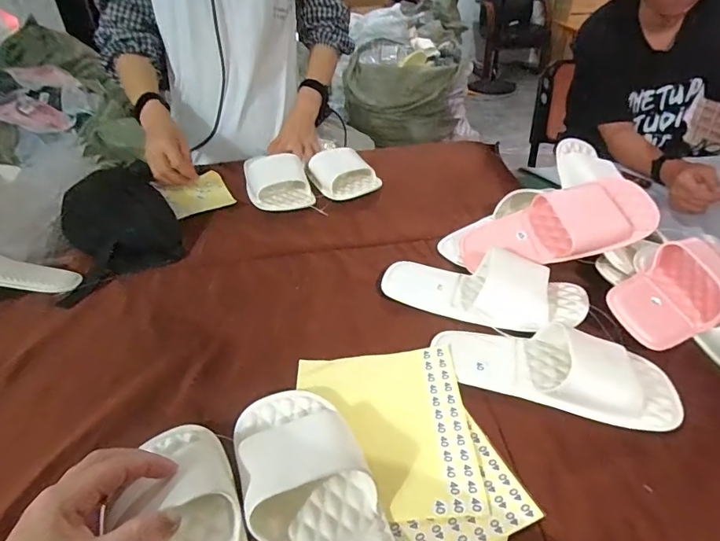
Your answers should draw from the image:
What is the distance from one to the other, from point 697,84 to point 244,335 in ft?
4.607

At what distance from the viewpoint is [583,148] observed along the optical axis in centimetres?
68.4

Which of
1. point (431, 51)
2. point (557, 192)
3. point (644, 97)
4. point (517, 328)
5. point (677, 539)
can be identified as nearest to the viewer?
point (677, 539)

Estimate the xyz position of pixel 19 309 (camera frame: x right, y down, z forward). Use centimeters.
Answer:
(-43.3, 4.9, 57.4)

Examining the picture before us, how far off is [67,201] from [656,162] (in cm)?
118.4

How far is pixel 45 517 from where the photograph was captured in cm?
27.1

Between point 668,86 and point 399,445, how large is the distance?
4.467 feet

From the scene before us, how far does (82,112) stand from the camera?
199.1 cm

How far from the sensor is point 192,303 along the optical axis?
58.3 centimetres

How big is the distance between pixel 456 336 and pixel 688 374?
0.228 meters

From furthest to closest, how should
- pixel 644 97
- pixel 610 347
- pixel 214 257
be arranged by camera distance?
pixel 644 97 → pixel 214 257 → pixel 610 347

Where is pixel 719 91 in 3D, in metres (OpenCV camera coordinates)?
(1.053, -0.524, 1.324)

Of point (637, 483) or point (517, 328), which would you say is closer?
point (637, 483)

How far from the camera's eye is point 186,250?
2.259ft

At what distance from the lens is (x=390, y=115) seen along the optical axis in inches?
95.11

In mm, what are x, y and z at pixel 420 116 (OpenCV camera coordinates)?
(323, -825, 2427)

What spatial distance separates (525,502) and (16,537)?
34.2cm

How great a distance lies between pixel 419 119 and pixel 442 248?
1960mm

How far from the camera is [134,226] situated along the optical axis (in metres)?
0.671

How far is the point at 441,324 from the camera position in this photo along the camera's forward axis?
51.9 centimetres

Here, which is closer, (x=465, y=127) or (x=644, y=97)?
(x=644, y=97)

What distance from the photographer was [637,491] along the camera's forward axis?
0.359 m

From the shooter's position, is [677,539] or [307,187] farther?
[307,187]
